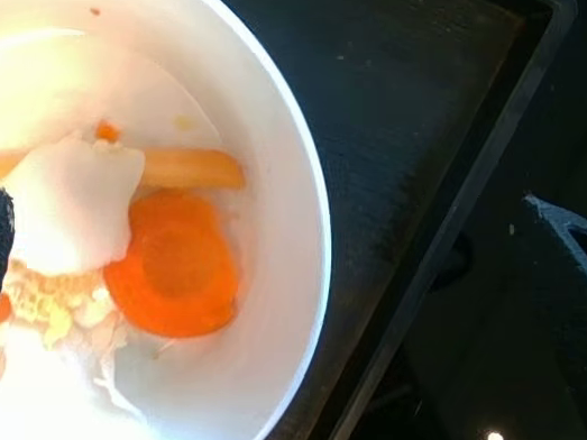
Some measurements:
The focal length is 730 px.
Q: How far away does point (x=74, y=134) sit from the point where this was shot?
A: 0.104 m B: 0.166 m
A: B
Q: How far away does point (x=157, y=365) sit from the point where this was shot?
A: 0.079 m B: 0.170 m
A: B
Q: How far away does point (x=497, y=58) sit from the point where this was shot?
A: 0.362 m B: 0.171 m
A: B
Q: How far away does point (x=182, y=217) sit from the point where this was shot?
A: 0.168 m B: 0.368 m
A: A
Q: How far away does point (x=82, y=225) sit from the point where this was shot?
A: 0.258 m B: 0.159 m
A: B
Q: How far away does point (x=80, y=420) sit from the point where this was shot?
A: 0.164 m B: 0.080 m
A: A
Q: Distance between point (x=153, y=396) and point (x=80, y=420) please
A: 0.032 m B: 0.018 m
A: B
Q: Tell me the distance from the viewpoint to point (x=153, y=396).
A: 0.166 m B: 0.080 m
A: A
